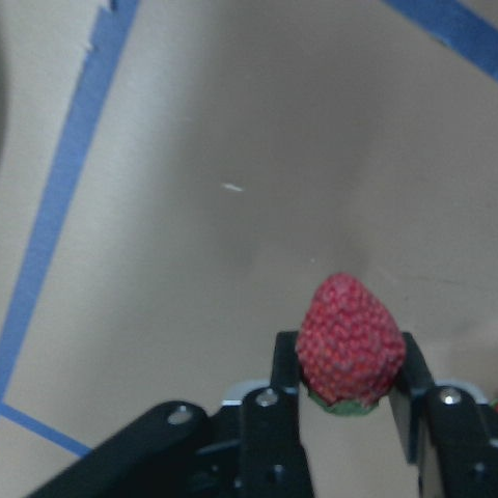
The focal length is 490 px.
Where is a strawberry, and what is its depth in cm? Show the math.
Location: (351, 347)
Edges: (307, 311), (387, 391)
Span in pixels = √((387 - 307)² + (391 - 311)²) = 113 px
Actual span ≈ 3.2 cm
Distance from the camera = focal length · actual span / span in pixels = 490 · 3.2 / 113 = 13.9 cm
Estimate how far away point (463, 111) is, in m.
0.13
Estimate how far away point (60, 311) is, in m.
0.19
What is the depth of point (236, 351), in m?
0.19
